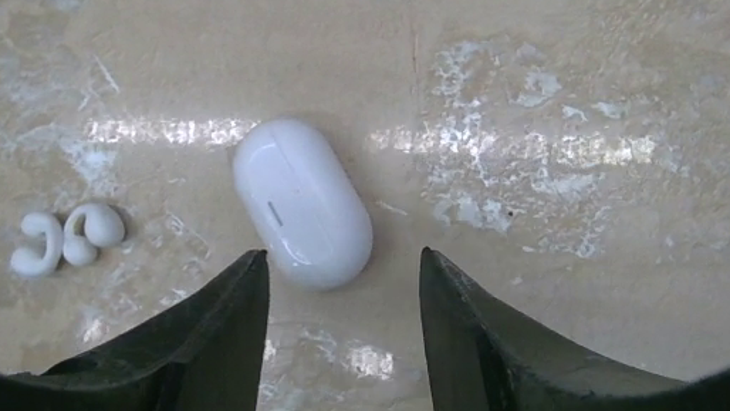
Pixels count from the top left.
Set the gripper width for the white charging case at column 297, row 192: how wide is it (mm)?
38 mm
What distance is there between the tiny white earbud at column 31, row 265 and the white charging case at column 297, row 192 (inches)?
4.7 in
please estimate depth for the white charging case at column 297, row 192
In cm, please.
20.0 cm
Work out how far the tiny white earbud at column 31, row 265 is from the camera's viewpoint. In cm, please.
22.7 cm
